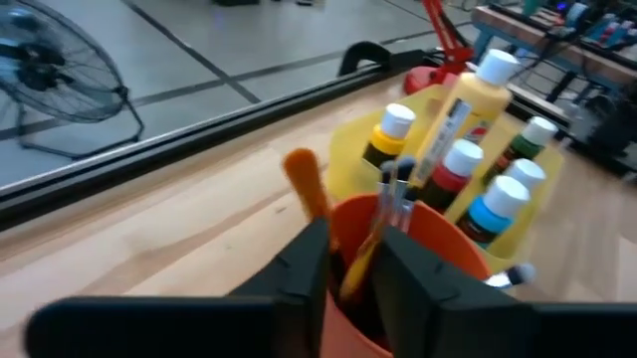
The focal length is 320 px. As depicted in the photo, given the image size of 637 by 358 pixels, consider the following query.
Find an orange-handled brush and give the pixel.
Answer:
[304, 184]

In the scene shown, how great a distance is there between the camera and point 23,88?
1.202m

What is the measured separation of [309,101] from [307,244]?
1.257 ft

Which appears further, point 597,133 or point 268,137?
point 597,133

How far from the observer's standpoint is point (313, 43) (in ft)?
9.330

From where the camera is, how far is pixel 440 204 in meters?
0.298

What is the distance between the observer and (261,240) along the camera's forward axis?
0.918ft

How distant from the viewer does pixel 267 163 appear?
351 mm

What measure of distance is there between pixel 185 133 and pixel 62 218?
0.127 meters

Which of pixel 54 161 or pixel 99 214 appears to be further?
pixel 54 161

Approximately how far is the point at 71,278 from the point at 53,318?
0.783 ft

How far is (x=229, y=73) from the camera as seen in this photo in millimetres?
2131

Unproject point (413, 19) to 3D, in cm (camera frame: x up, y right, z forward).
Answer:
(218.1, 125.0, 430.5)

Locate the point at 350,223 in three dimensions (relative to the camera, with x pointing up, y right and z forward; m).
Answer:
(-0.021, 0.016, 0.166)

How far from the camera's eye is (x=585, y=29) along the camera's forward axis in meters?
1.342

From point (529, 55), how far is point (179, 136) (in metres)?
1.639

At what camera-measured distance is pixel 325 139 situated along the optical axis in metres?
0.410

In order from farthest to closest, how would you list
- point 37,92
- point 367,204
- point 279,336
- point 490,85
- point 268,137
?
point 37,92
point 268,137
point 490,85
point 367,204
point 279,336
